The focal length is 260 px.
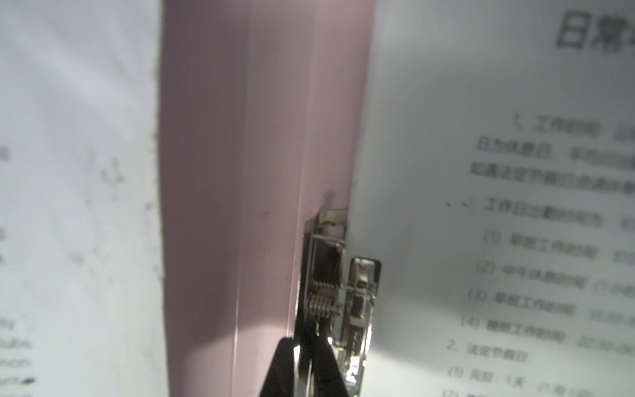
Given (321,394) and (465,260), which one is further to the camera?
(465,260)

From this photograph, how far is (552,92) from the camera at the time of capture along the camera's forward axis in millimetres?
74

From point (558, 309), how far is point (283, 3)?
124 millimetres

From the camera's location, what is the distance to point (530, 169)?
0.258ft

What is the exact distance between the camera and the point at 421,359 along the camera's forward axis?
0.10 meters

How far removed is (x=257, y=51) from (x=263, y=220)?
0.170 ft

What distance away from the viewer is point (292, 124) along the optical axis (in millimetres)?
87

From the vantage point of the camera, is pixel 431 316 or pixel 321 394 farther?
pixel 431 316

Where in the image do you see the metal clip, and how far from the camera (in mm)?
(329, 267), 93 mm

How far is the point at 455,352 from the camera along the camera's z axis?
9.6cm

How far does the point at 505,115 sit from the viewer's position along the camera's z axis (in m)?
0.08

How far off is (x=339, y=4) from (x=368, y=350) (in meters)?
0.11

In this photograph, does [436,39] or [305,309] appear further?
[305,309]

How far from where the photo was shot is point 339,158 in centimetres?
8.8

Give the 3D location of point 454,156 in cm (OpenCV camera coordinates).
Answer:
(4.1, -1.2, 8.0)

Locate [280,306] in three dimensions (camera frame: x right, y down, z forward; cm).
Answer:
(-1.5, 3.9, 10.1)

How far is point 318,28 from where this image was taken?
0.08 m

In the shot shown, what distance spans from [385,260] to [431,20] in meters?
0.07
